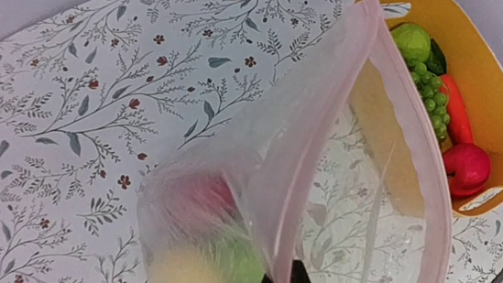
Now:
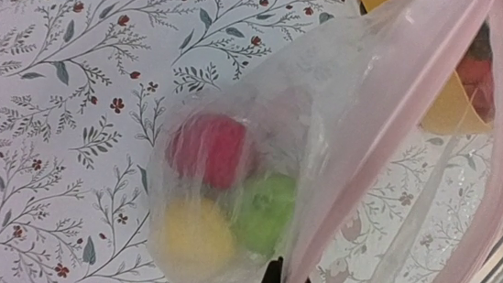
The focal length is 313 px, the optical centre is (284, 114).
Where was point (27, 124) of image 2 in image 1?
[38, 184]
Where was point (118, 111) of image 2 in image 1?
[125, 187]
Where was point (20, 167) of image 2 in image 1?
[28, 222]
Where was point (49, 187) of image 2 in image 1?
[55, 245]
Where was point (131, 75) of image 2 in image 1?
[138, 156]
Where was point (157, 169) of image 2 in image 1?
[157, 244]
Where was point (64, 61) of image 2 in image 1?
[77, 133]
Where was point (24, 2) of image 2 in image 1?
[43, 68]
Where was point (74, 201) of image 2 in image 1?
[77, 261]
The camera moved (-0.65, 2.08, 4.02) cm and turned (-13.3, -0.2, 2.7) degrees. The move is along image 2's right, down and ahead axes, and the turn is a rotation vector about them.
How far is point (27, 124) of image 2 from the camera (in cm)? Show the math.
Match in image 1: (38, 184)
Lens distortion: too large to triangulate
Estimated depth ≈ 28.9 cm
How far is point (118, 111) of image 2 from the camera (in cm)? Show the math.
Match in image 1: (125, 187)
Lens distortion: too large to triangulate
Estimated depth ≈ 31.2 cm
